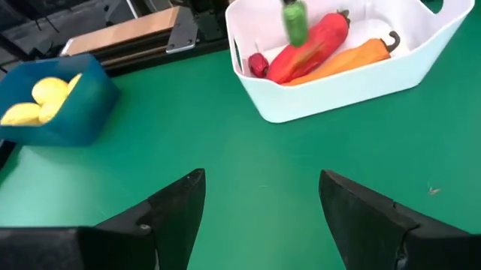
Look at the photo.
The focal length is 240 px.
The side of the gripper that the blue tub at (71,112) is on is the left.
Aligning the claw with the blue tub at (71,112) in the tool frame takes 23cm left and 2cm down.
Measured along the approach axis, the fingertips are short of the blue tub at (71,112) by 21cm.
